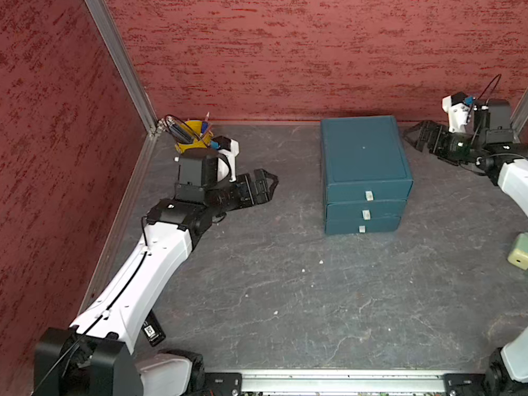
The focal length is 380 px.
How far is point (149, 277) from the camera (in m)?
0.485
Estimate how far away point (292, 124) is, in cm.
124.5
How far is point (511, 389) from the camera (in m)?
0.652
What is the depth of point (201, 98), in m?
1.198
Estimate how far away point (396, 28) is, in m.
1.004
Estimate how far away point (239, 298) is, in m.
0.881
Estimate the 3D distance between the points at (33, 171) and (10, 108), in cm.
13.1
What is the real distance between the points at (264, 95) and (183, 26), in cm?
30.2
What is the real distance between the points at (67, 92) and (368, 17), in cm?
73.6
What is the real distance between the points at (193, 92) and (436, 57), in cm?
72.9
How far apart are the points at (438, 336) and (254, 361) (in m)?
0.399
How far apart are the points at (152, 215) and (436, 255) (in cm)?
68.4
